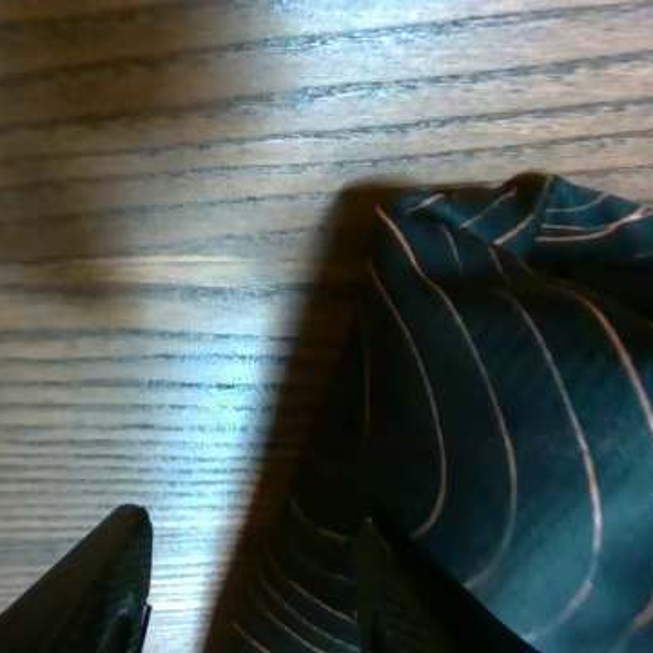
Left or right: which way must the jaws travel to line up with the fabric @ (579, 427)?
Right
